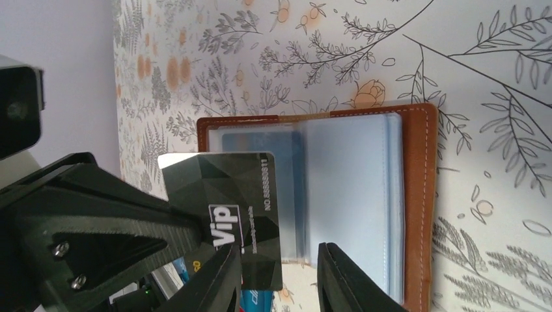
### Which way should the gripper drift, right or left, to steer clear of the card holder at (411,117)?
left

### Does the part of the card holder at (411,117) fall inside the left half of the frame?
no

